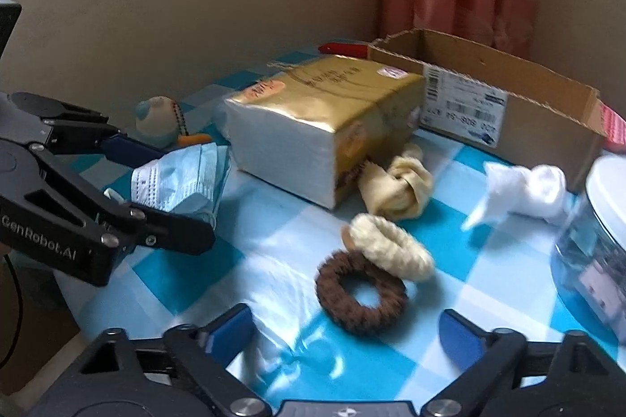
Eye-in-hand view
Query: To end up at the cardboard box near (501, 103), should the brown knitted hair scrunchie near (359, 319) be nudged left or right?
A. right
B. left
Result: A
Query: Imagine someone sliding the cardboard box near (501, 103) over to the cream knitted hair scrunchie near (386, 244). Right or left, in the image?
A. left
B. right
Result: A
Query: to bring the cream knitted hair scrunchie near (386, 244) to the cardboard box near (501, 103), closer to camera or farther from camera?
A. closer
B. farther
Result: B
Query: Seen from the camera, does the cardboard box near (501, 103) appear farther or closer than the brown knitted hair scrunchie near (359, 319)?
A. closer
B. farther
Result: B
